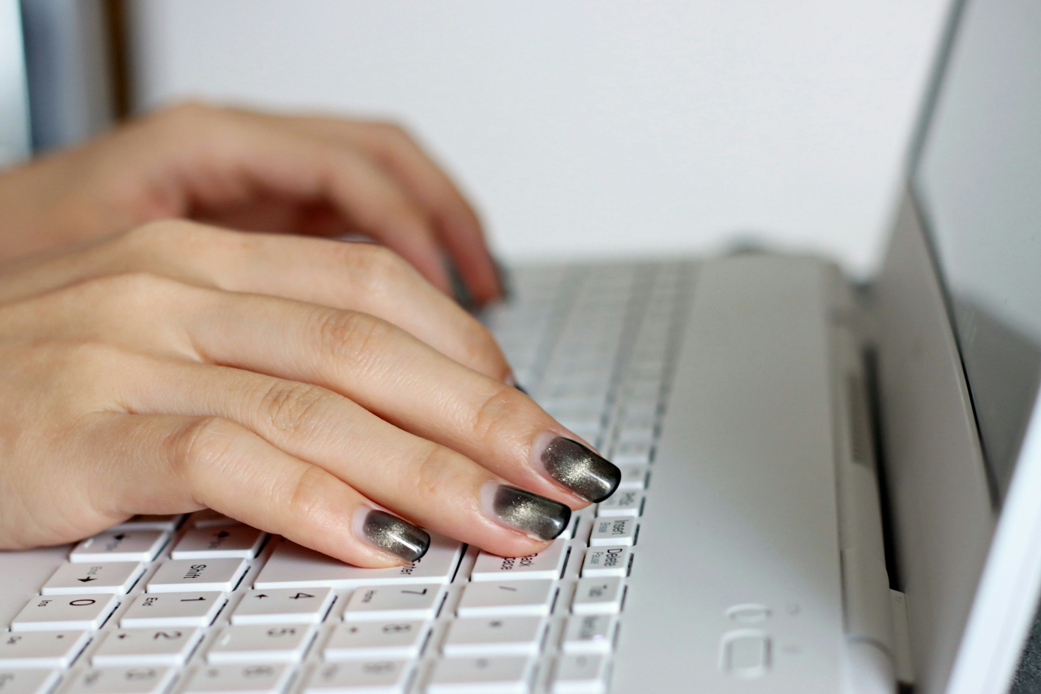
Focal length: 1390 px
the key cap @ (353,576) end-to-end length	32 mm
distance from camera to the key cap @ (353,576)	224 mm
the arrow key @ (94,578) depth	230 mm
